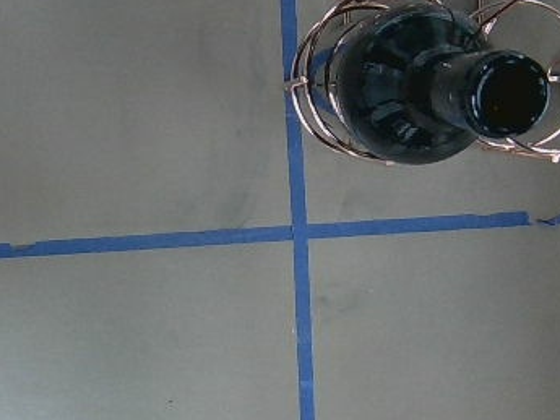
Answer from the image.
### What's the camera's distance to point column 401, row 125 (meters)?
0.324 meters

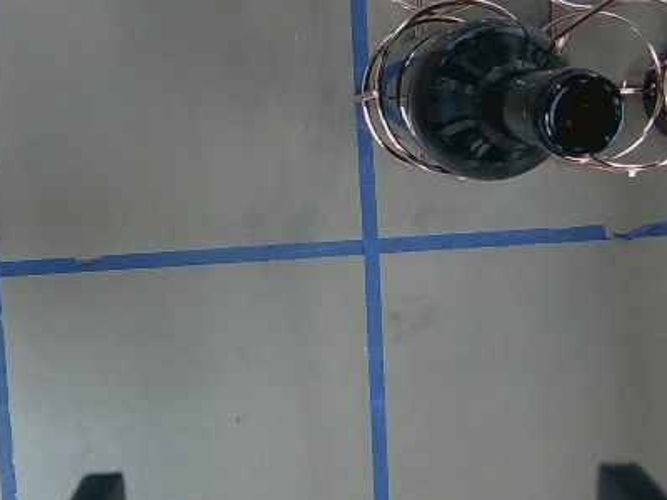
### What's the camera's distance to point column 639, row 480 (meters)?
0.140 meters

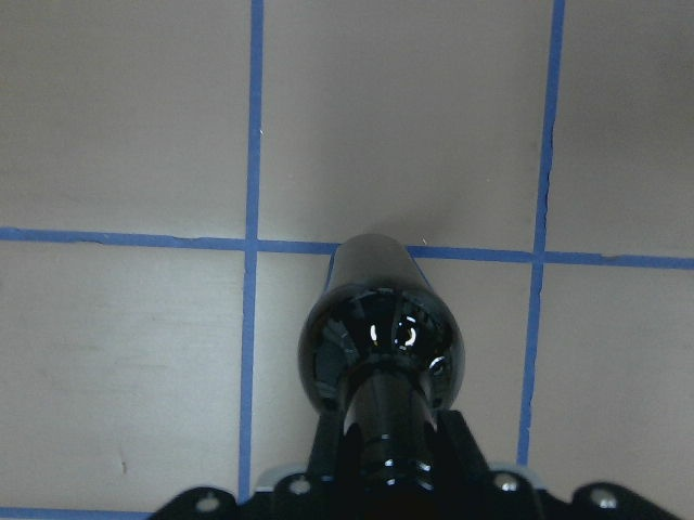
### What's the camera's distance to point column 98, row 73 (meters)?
0.399 meters

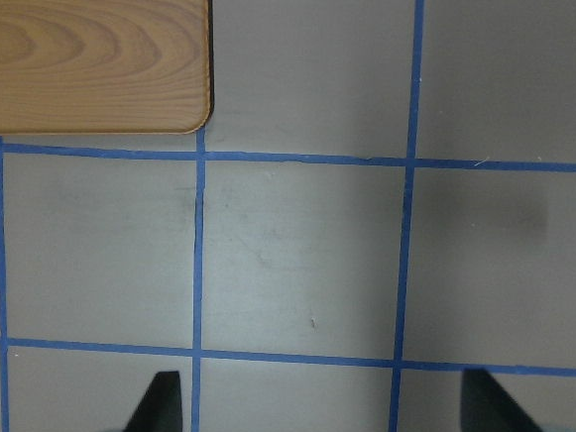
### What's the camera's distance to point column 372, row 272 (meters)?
0.536 meters

